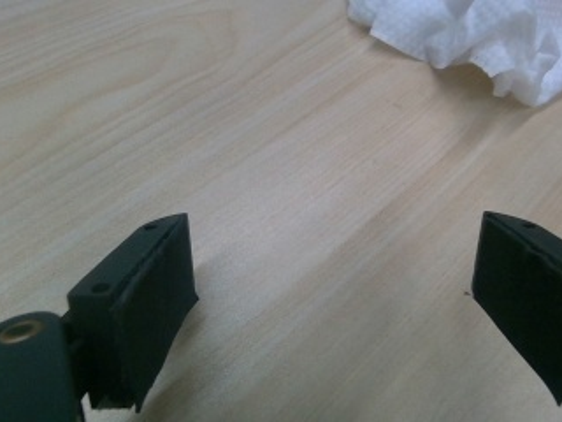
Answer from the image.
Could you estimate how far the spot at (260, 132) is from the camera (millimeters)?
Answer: 141 mm
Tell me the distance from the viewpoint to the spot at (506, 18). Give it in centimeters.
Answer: 12.8 cm
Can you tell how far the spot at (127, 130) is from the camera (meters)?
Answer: 0.135 m
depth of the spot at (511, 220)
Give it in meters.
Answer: 0.085 m
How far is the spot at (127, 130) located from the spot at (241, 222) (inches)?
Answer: 2.1 in
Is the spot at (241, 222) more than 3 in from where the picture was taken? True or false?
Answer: True
